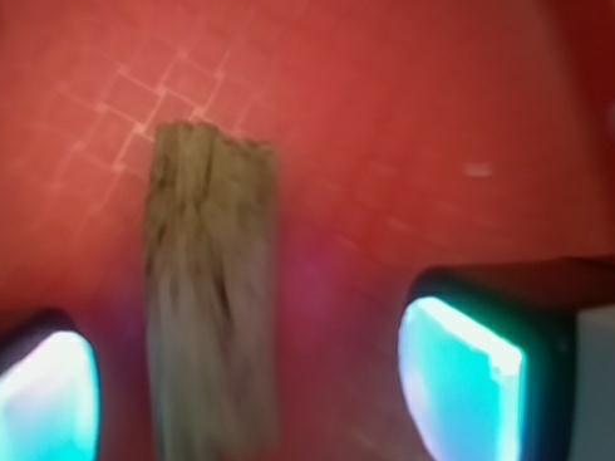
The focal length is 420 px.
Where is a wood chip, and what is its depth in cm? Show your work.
Pixel: (212, 294)
Endpoints: (145, 301), (272, 302)
Apparent size = sqrt((272 - 145)^2 + (302 - 301)^2) = 127 px
Actual size: about 2.1 cm
Depth = focal length * actual size / apparent size = 420 * 2.1 / 127 = 6.9 cm
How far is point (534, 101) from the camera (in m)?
0.09
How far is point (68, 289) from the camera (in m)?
0.07
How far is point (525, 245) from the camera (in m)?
0.09
